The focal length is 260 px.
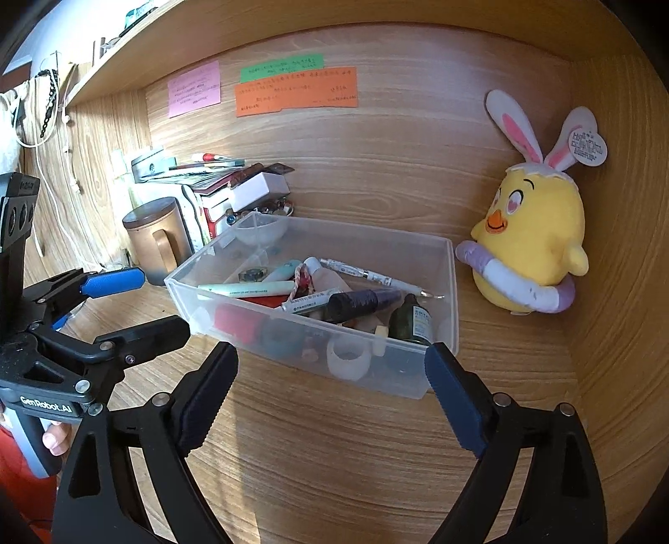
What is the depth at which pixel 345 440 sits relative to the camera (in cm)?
16.8

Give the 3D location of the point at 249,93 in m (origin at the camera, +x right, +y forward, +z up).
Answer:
(-0.130, 0.325, 0.297)

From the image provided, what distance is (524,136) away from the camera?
21.1 centimetres

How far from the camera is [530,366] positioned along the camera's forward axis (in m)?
0.196

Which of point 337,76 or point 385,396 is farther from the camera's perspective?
point 337,76

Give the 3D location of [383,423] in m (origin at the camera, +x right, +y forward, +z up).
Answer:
(0.042, 0.178, -0.115)

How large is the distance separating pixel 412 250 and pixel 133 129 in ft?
1.930

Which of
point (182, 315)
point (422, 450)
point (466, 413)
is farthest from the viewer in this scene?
point (182, 315)

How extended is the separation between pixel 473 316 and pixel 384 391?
0.472 ft

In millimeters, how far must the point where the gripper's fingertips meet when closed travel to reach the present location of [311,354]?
74

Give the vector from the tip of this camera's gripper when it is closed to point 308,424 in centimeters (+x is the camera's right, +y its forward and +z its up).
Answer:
(-1.8, 5.1, -7.9)

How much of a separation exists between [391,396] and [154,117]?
2.127 feet

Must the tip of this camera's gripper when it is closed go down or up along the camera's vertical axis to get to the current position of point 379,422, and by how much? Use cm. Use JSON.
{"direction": "down", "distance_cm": 7.7}

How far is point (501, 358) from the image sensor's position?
212 mm

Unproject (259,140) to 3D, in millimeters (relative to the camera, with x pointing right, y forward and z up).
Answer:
(-115, 371, 225)

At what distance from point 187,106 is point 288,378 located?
496mm

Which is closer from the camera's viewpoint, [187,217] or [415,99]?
[415,99]

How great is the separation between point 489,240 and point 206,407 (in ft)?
0.935

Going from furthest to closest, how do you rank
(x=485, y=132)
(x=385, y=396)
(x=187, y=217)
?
(x=187, y=217)
(x=485, y=132)
(x=385, y=396)

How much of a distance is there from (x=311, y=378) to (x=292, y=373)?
1.8 cm

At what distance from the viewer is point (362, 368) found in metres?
0.185

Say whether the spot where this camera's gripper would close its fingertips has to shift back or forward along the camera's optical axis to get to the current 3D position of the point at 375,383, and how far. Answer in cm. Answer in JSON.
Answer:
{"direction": "forward", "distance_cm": 6.5}

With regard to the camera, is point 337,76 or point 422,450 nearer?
point 422,450

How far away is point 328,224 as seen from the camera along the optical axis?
297 millimetres

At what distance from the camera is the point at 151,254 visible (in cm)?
29.0

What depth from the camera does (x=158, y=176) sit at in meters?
0.351

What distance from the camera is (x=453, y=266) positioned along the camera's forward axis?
22.0cm
